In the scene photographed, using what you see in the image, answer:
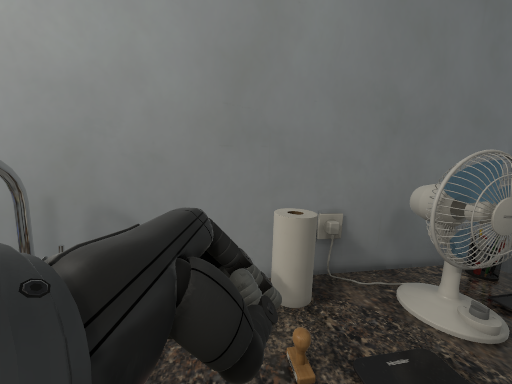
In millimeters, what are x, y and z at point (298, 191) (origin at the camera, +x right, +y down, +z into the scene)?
(130, -2, 664)

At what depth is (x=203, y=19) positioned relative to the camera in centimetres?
54.7

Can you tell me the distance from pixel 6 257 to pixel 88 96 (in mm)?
651

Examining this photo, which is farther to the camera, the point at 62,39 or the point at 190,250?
the point at 62,39

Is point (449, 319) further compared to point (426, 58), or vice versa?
point (426, 58)

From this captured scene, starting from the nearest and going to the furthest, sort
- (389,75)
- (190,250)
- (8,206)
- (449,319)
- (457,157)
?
1. (190,250)
2. (449,319)
3. (8,206)
4. (389,75)
5. (457,157)

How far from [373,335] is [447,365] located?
11.8 centimetres

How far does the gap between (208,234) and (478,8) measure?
1124mm

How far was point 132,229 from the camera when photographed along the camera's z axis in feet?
0.263

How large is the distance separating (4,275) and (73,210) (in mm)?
670

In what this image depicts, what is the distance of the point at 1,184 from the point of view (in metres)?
0.514

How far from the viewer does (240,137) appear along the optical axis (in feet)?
1.990

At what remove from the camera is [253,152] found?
620mm

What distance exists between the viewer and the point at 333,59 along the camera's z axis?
2.055 ft

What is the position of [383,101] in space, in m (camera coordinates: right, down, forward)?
(0.399, -0.283, 0.676)

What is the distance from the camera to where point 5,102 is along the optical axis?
0.494m

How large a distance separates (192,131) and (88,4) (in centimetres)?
35.4

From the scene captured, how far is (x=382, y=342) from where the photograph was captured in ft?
1.452

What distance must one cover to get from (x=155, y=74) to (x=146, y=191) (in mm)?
299

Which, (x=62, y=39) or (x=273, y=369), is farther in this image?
(x=62, y=39)

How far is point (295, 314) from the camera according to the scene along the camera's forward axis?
20.31 inches

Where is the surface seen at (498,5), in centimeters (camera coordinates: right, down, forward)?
(79.3, -61.0, 70.7)

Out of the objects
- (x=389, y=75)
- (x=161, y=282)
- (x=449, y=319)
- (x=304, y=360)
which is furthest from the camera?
(x=389, y=75)
